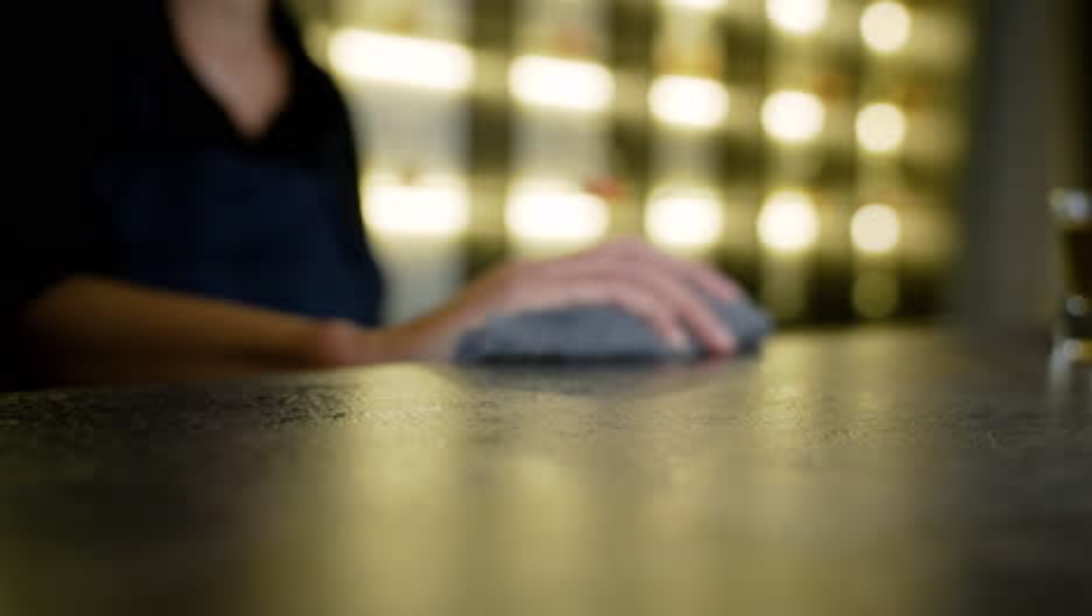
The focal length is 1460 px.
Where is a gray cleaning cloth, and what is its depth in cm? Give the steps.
Pixel: (598, 334)
Opposite edges: (458, 346), (771, 325)
Size in the image = √((771 − 458)² + (346 − 325)²) = 314 px
True size ≈ 14.7 cm
Distance = focal length × true size / size in the image = 1460 × 14.7 / 314 = 68.4 cm
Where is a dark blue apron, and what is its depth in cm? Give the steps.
Pixel: (241, 234)
Opposite edges: (101, 187), (379, 271)
Size in the image = √((379 − 101)² + (271 − 187)²) = 290 px
True size ≈ 18.5 cm
Distance = focal length × true size / size in the image = 1460 × 18.5 / 290 = 93.1 cm
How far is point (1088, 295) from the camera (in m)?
0.737
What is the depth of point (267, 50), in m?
1.050
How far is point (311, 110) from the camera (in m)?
1.013
